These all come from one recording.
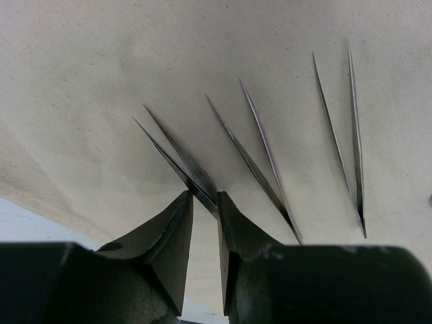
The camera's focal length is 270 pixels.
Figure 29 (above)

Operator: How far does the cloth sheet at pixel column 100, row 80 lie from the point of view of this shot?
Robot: 11.0 cm
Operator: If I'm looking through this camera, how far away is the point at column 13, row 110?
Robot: 12.0 cm
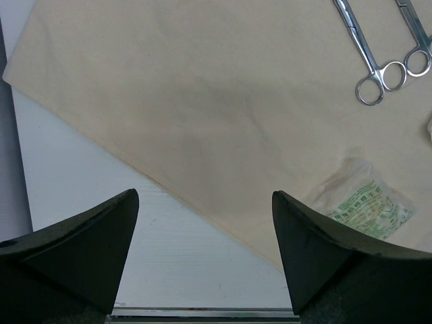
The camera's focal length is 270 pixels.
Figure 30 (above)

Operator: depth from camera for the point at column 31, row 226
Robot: 30.8 cm
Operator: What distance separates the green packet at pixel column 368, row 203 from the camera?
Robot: 28.4 cm
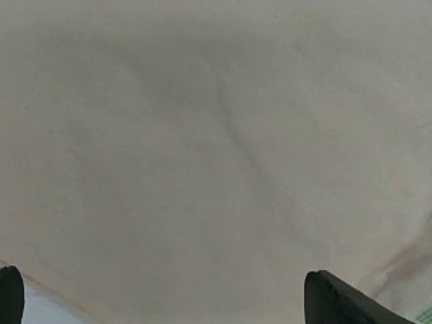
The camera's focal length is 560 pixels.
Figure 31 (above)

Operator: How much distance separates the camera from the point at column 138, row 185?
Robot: 27.2 cm
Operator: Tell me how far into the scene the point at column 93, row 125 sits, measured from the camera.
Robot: 26.3 cm
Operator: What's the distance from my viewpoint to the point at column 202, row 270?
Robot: 28.7 cm
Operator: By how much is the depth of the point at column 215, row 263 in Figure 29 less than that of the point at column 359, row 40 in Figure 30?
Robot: 5.1 cm
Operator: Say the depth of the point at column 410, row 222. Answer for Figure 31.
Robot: 30.0 cm
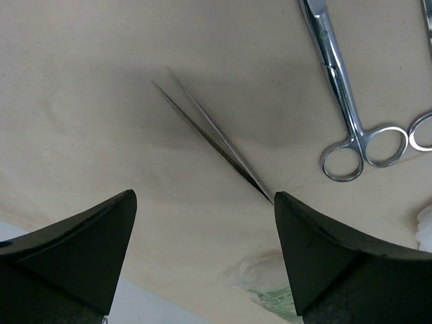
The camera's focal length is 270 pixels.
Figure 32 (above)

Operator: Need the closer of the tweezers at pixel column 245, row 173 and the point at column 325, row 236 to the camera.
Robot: the point at column 325, row 236
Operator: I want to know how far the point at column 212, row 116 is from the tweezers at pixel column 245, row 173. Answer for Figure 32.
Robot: 5.0 cm
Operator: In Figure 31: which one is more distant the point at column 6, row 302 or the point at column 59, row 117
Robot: the point at column 59, row 117
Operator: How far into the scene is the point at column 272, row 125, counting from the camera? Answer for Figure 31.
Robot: 27.8 cm
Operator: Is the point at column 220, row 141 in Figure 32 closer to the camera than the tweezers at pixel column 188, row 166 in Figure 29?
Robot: no
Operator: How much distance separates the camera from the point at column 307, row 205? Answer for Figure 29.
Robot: 16.2 cm
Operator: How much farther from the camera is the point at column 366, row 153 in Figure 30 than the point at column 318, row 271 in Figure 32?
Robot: 21.1 cm
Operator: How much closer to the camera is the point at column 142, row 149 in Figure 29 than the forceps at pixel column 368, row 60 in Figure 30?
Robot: 13.4 cm
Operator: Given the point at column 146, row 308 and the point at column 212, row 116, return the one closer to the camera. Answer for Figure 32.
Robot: the point at column 212, row 116
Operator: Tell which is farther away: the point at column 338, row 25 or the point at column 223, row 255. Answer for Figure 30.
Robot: the point at column 223, row 255
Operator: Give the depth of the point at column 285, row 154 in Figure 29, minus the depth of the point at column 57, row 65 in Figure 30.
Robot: -11.9 cm
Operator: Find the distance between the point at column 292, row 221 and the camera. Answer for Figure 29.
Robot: 17.1 cm
